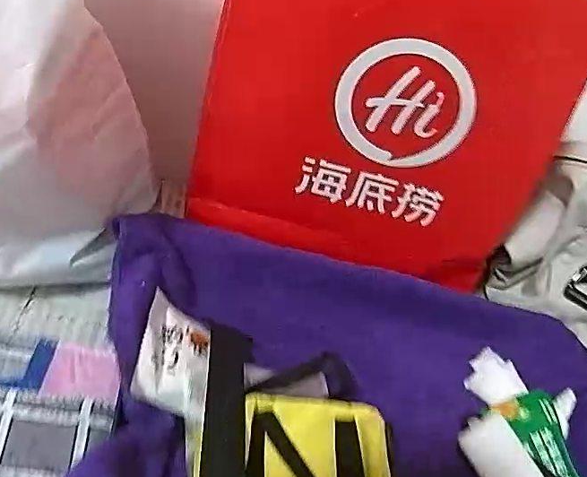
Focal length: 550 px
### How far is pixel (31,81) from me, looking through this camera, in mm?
About 211 millimeters

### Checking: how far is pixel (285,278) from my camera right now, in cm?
About 36.9 centimeters

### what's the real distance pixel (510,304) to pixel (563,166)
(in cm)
About 12.9 centimeters

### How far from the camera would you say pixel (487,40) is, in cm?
About 29.7 centimeters

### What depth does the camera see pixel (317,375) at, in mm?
About 290 millimeters

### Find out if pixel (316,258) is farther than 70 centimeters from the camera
Nope

